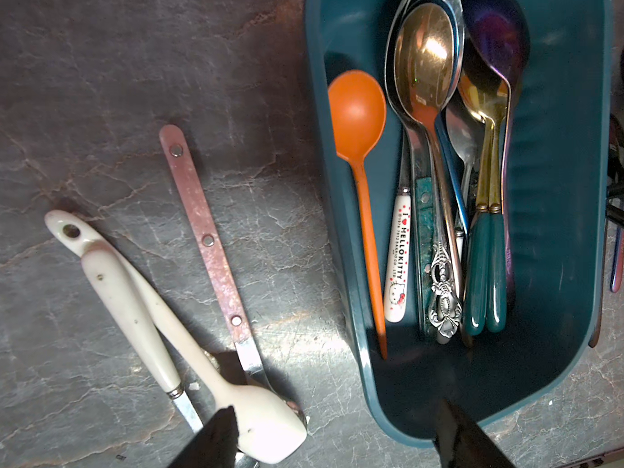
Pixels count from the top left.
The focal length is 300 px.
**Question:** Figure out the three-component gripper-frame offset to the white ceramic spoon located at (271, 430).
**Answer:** I'd say 40 millimeters to the left, 84 millimeters down and 54 millimeters forward.

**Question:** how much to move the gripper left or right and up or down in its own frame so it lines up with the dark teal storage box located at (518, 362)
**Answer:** To center the dark teal storage box located at (518, 362) on the tool axis, the gripper moves 124 millimeters to the right and 72 millimeters down.

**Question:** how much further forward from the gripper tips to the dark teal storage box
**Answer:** About 92 millimeters, forward only.

